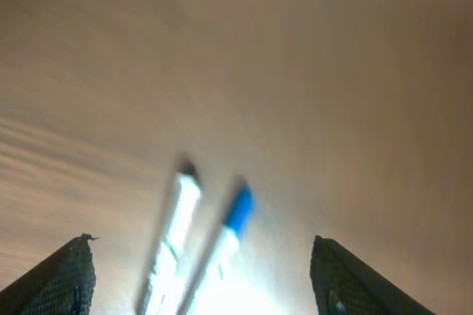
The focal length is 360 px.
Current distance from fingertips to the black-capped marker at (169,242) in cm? 22.5
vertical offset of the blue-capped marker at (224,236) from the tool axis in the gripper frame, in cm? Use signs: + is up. -15.0
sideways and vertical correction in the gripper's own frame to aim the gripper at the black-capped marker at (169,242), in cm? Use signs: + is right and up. -3.1, -14.9
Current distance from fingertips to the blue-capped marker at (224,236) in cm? 23.1
